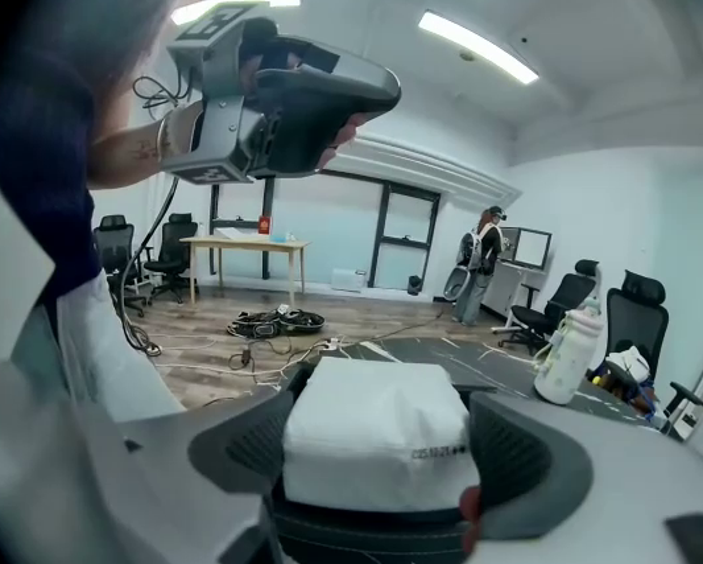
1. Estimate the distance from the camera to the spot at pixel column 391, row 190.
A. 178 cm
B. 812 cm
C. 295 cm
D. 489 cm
C
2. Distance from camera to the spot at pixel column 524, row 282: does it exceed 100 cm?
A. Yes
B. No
A
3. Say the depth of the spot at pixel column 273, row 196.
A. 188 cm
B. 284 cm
B
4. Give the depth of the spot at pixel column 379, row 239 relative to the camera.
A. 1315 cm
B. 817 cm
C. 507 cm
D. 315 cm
D
